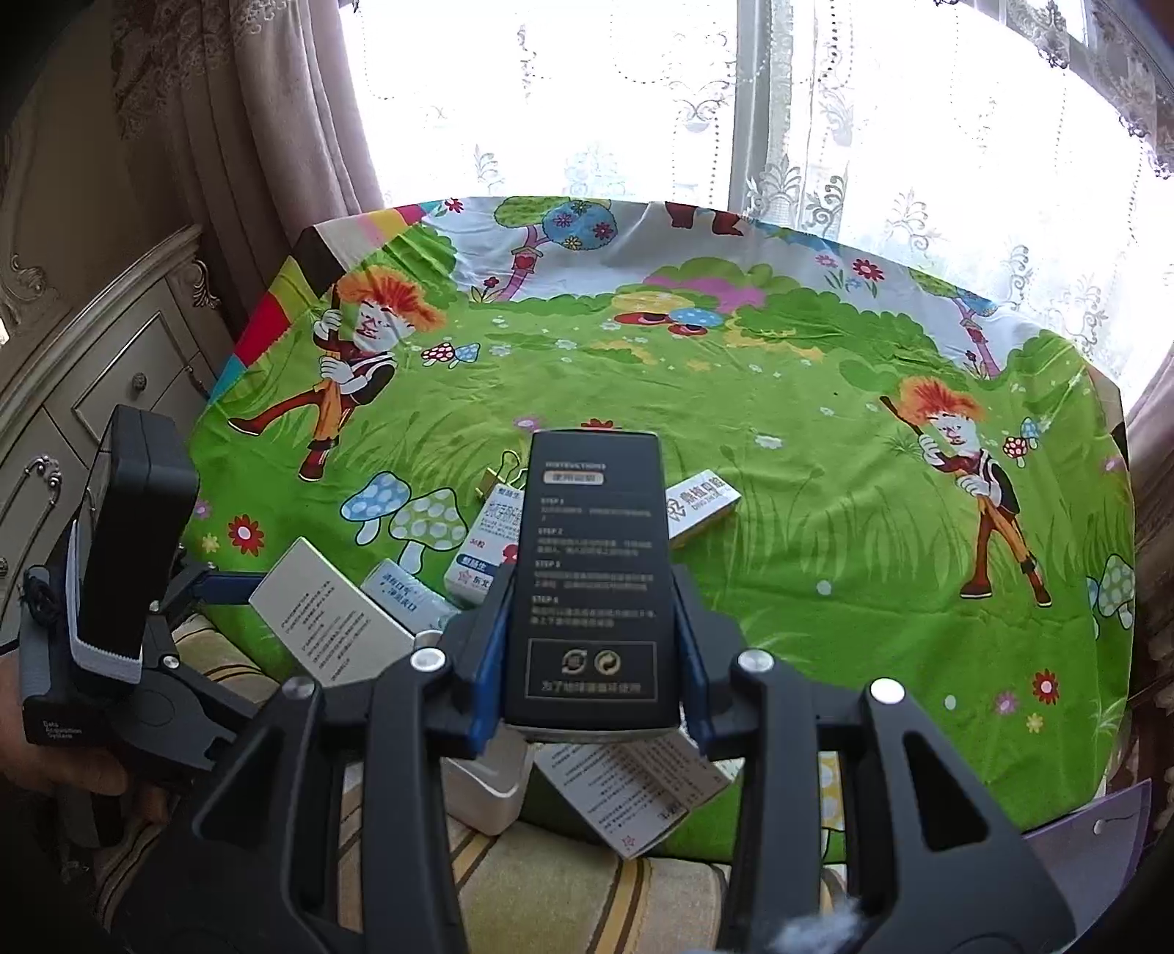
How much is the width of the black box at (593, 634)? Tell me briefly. 0.037 m wide.
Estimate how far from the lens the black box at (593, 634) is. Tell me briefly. The depth is 0.094 m.
